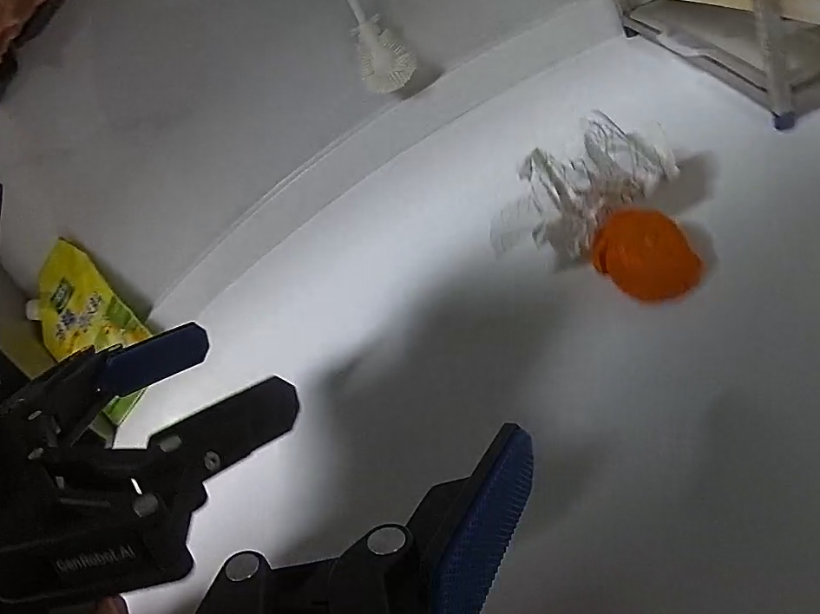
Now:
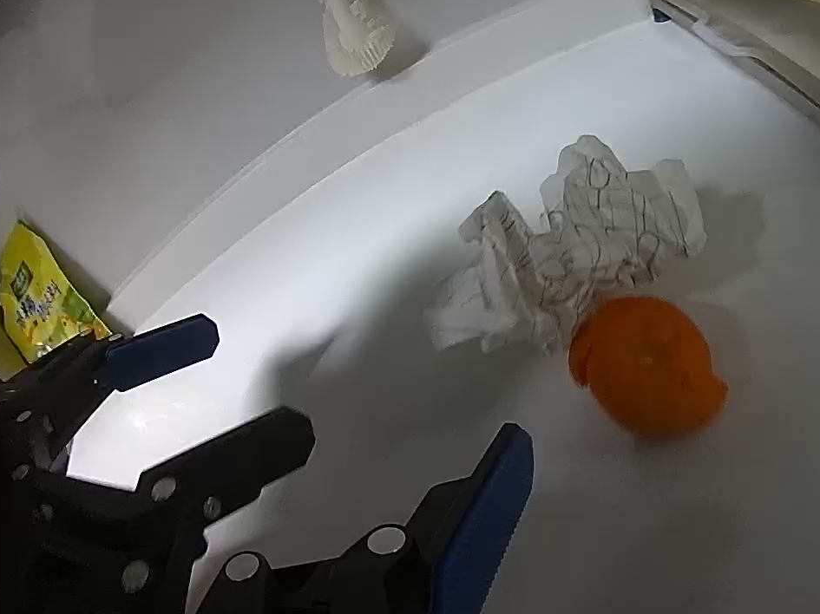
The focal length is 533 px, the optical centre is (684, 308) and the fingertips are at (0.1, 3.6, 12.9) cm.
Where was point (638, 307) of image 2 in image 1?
[636, 216]
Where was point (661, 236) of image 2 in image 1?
[649, 168]
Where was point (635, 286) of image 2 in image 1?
[634, 202]
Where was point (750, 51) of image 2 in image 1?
[702, 51]
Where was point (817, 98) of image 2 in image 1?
[751, 79]
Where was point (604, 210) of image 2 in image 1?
[610, 154]
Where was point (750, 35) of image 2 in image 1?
[701, 40]
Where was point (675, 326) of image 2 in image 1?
[665, 231]
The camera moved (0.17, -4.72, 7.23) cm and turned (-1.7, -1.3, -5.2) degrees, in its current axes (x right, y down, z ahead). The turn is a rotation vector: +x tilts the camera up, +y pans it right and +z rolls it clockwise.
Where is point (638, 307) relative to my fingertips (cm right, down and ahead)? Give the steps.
In image 1: (636, 216)
Lens distortion: small
Corrected for the turn = (636, 216) rotated by (1.7, 1.3, 5.2) degrees = (657, 196)
Parallax in y = 196 - 307 = -111 px
Pixels from centre = 196 - 308 = -112 px
Depth = (focal length × move down - pixels from centre × move ahead) / parallax = (533 × (-4.72) - (-112) × 7.23) / (-111) = (-2515.76 - (-809.76)) / (-111) = -1706 / (-111) = 15.4 cm
Right of the camera = (x - centre x) × depth / focal length = (638 - 684) × 15.4 / 533 = -1.3 cm
Down from the camera = (y - centre y) × depth / focal length = (307 - 308) × 15.4 / 533 = 0.0 cm
From the fingertips = (right, down, depth) - fingertips = (-1.3, 0.0, 15.4) - (0.1, 3.6, 12.9) = (-1.4, -3.6, 2.5) cm
Would the fingertips close on that exact spot? no
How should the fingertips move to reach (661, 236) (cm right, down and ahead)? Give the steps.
In image 1: (649, 168)
Lens distortion: small
Corrected for the turn = (649, 168) rotated by (1.7, 1.3, 5.2) degrees = (675, 149)
Parallax in y = 149 - 236 = -87 px
Pixels from centre = 149 - 308 = -159 px
Depth = (focal length × move down - pixels from centre × move ahead) / parallax = (533 × (-4.72) - (-159) × 7.23) / (-87) = (-2515.76 - (-1149.57)) / (-87) = -1366.19 / (-87) = 15.7 cm
Right of the camera = (x - centre x) × depth / focal length = (661 - 684) × 15.7 / 533 = -0.7 cm
Down from the camera = (y - centre y) × depth / focal length = (236 - 308) × 15.7 / 533 = -2.1 cm
From the fingertips = (right, down, depth) - fingertips = (-0.7, -2.1, 15.7) - (0.1, 3.6, 12.9) = (-0.8, -5.7, 2.8) cm
Would the fingertips close on that exact spot? no
